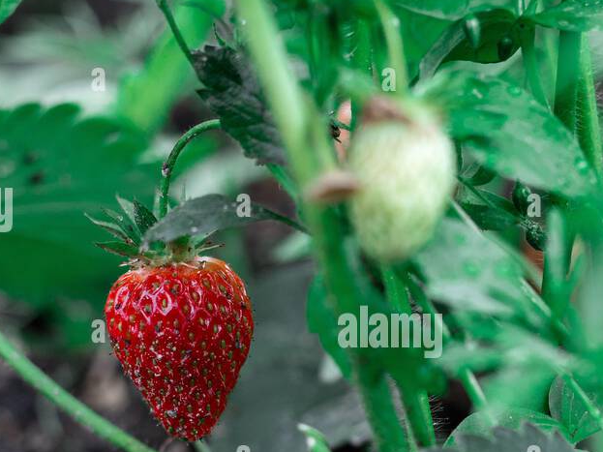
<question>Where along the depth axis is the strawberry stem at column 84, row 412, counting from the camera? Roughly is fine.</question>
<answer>281 millimetres</answer>
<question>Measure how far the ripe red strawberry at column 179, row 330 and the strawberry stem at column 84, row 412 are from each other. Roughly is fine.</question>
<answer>33 millimetres</answer>
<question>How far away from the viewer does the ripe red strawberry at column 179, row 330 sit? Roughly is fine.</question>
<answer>258 millimetres</answer>
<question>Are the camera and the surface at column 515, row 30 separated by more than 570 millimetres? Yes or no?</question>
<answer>No</answer>
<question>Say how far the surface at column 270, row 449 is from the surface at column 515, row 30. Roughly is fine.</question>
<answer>133 millimetres</answer>
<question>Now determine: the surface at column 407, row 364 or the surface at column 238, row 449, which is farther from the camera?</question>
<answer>The surface at column 238, row 449</answer>
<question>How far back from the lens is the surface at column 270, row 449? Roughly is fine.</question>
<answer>346 millimetres</answer>
